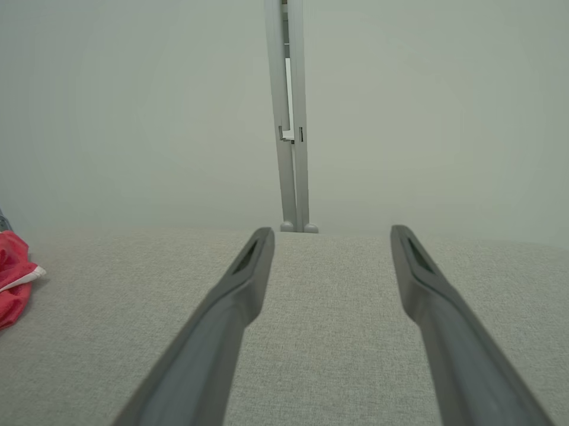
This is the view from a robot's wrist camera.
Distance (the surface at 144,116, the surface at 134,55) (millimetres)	145
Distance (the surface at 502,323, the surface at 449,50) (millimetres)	554
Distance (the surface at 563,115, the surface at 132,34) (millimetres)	1004
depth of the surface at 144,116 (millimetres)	803
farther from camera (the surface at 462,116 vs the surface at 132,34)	surface at 132,34
